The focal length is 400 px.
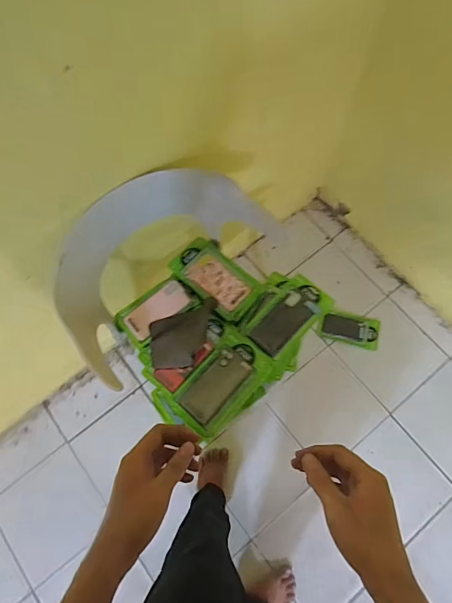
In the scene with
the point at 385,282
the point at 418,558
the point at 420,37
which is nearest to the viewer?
the point at 420,37

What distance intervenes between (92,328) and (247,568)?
2.779 feet

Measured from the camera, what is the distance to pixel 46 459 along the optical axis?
1.295 meters

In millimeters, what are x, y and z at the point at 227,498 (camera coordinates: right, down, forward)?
(4, 594, 1212)

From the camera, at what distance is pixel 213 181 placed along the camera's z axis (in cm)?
82.5

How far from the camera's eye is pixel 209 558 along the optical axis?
0.716 m

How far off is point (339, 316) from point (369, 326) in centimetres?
10.7

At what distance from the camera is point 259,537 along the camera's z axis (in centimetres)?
119.3

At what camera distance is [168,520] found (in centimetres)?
116.5

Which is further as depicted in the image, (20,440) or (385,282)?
(385,282)

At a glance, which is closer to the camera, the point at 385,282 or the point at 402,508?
the point at 402,508

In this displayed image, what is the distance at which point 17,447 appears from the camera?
4.239 ft

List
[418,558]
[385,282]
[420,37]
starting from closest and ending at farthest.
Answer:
[420,37] → [418,558] → [385,282]

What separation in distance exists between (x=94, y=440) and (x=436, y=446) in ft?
3.629

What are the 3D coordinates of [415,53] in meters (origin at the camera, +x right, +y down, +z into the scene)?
(0.478, -0.627, 1.017)

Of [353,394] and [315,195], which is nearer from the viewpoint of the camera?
[353,394]

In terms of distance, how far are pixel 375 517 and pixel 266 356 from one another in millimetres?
515

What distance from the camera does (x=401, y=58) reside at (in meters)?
1.048

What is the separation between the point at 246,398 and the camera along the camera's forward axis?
86.1 cm

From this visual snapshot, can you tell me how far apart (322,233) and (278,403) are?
666 mm

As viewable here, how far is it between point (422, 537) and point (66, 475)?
1113 mm

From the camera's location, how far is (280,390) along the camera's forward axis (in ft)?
4.358

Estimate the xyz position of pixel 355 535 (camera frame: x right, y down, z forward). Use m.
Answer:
(0.111, 0.200, 0.344)
